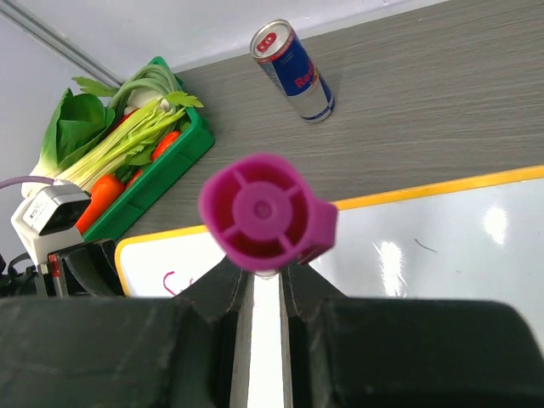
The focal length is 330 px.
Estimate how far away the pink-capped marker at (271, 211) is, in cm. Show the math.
True size ≈ 2.3 cm
Edges: (221, 245), (309, 187)
Size in the image = √((309 − 221)² + (245 − 187)²) = 105 px
Depth = focal length × true size ÷ size in the image = 330 × 2.3 ÷ 105 = 7.2 cm
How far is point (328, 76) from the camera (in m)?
0.471
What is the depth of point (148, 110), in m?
0.546
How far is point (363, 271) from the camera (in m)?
0.203
